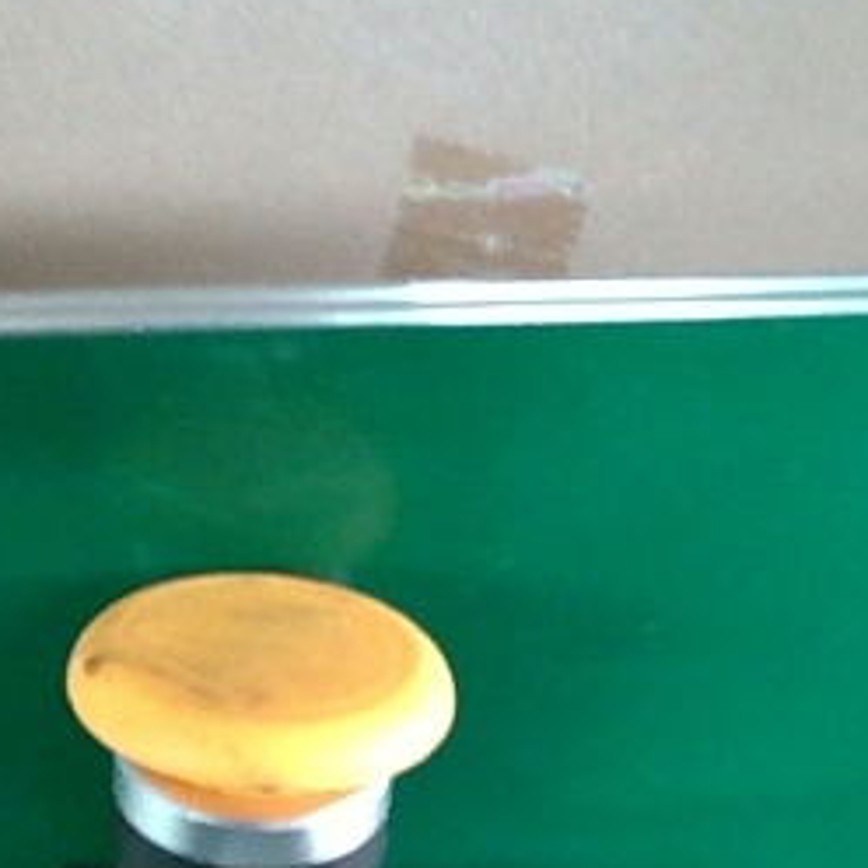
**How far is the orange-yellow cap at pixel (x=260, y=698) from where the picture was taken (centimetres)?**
It's 13.2 centimetres away.

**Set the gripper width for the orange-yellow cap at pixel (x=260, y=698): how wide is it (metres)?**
Best guess: 0.038 metres.

